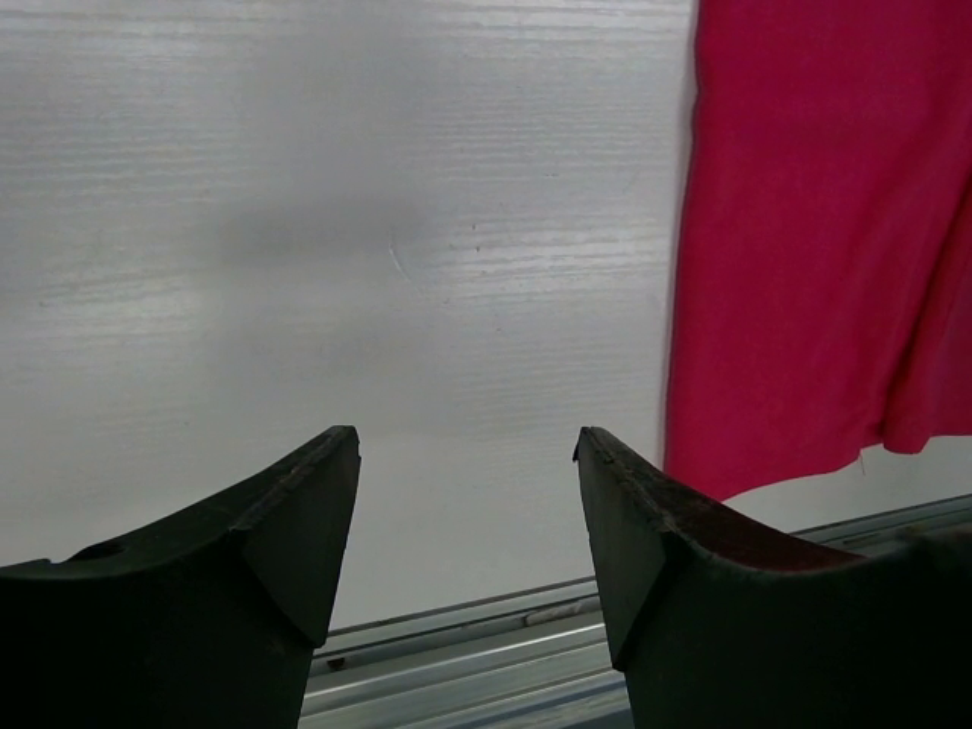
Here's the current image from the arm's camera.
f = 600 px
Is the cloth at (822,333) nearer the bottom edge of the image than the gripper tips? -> No.
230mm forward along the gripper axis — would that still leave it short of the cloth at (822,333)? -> No.
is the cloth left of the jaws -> No.
